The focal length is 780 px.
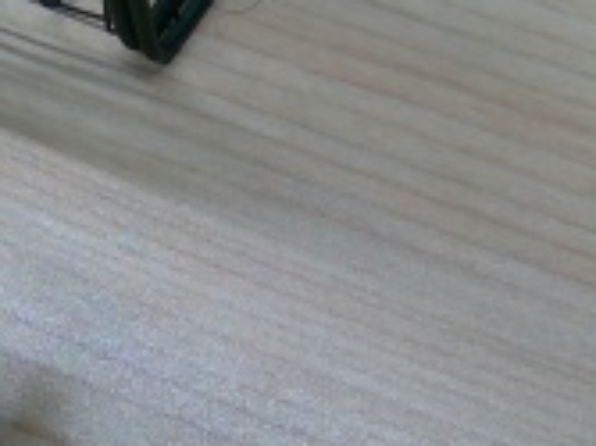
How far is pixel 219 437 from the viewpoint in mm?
96

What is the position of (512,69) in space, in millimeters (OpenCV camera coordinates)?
(34, -24, 123)

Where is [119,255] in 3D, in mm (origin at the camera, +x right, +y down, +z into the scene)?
(-25, 5, 108)

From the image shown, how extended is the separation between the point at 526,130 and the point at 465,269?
2.6 cm

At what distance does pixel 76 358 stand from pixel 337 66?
5.9 centimetres

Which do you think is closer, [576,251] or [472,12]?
[576,251]

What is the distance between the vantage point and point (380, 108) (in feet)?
0.391

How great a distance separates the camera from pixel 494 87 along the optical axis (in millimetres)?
121

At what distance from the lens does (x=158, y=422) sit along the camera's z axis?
0.317 ft

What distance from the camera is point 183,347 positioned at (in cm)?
10.1

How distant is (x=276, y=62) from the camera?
12.4 cm

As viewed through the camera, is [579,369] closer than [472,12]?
Yes

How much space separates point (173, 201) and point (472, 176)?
0.044 m

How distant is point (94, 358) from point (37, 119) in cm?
4.0

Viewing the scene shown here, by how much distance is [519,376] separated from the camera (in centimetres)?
9.9

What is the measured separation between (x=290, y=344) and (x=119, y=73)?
0.052 meters

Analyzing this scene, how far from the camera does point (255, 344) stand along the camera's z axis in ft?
0.332

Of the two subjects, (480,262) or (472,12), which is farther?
(472,12)

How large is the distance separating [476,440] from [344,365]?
0.019m

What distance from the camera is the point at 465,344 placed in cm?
10.1

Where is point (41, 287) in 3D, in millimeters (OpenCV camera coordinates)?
(-35, 9, 105)
